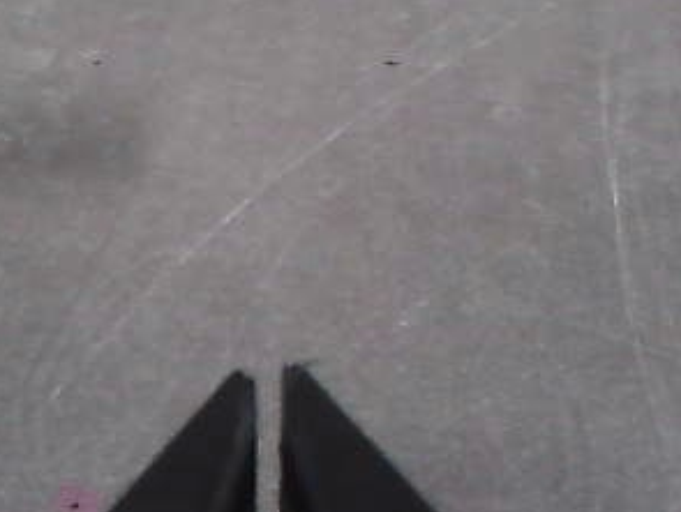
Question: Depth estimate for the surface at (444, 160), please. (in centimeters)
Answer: about 40.1cm

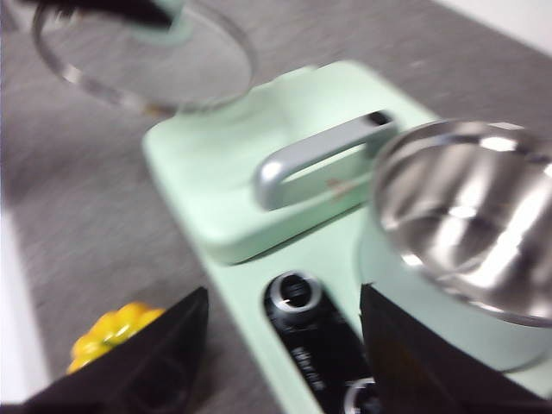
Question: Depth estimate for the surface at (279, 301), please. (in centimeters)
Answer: about 27.0cm

